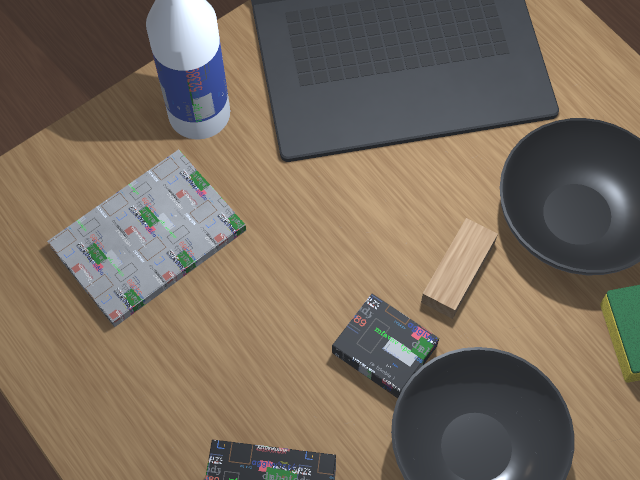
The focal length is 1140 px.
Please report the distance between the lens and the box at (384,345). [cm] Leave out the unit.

123

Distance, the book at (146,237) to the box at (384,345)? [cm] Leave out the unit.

30

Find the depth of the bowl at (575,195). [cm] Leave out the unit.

133

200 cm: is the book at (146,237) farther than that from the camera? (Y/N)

N

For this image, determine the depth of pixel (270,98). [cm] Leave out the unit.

138

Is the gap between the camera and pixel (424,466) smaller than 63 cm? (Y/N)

N

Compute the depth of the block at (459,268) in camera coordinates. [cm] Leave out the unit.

127

